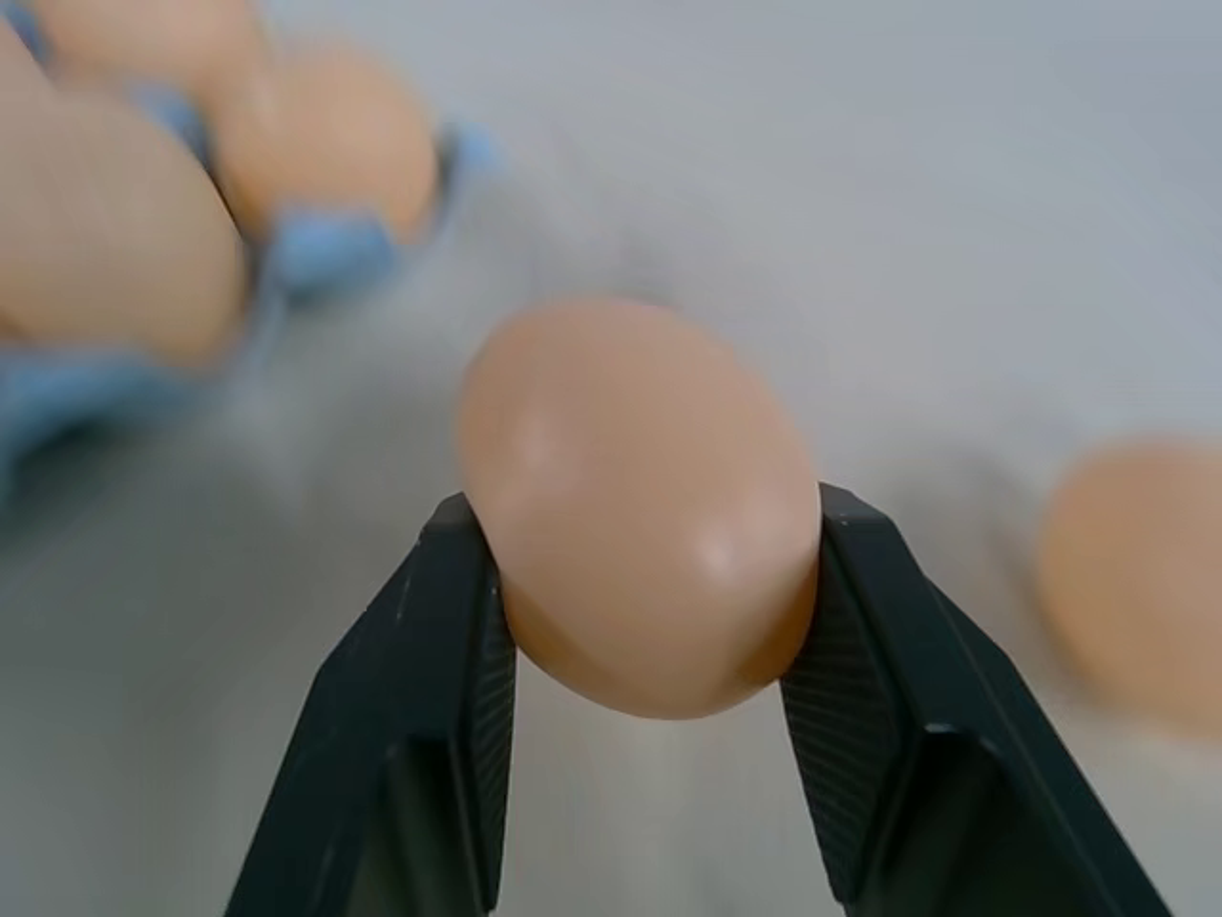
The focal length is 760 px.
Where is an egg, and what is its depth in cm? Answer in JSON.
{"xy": [638, 472], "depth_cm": 7.1}
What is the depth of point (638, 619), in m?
0.069
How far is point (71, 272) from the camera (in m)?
0.112
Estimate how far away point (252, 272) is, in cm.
13.9
